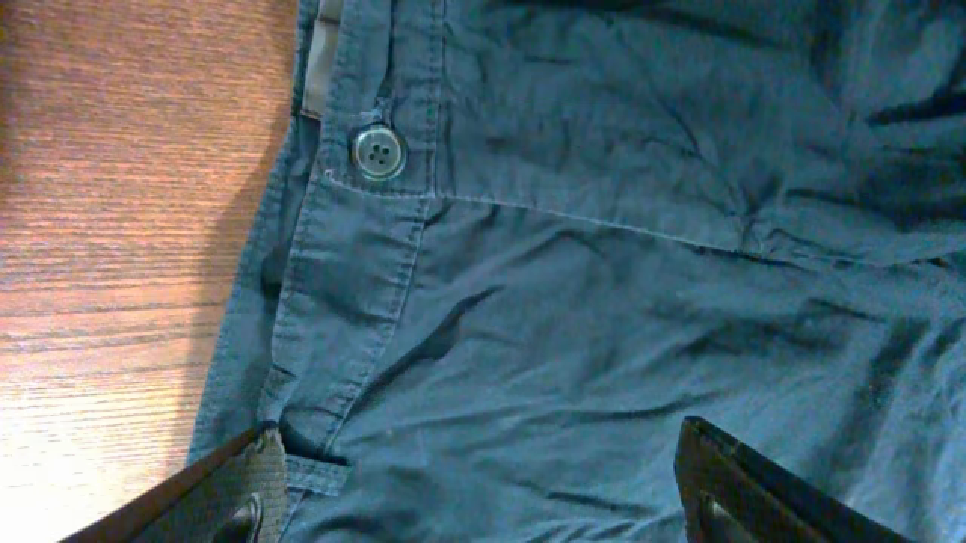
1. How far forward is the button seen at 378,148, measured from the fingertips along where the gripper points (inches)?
~4.1 inches
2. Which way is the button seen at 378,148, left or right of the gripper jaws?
left
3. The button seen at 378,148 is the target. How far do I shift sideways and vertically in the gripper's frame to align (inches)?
left 1.5 inches, then up 1.4 inches
